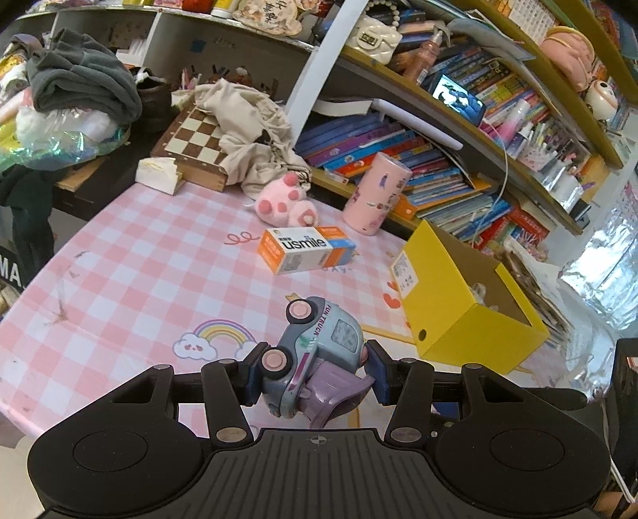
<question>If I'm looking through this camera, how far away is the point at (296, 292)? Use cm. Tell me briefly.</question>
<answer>The depth of the point at (296, 292) is 38.8 cm.</answer>
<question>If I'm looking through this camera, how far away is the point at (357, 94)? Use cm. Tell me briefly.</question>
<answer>The depth of the point at (357, 94) is 69.2 cm.</answer>
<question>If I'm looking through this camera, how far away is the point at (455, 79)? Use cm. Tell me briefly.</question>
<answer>The depth of the point at (455, 79) is 54.4 cm.</answer>
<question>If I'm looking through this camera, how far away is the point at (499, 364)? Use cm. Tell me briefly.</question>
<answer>The depth of the point at (499, 364) is 43.8 cm.</answer>
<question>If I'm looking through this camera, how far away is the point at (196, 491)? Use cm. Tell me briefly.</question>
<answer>The depth of the point at (196, 491) is 4.1 cm.</answer>
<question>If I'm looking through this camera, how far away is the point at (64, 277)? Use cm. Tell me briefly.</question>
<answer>The depth of the point at (64, 277) is 23.1 cm.</answer>
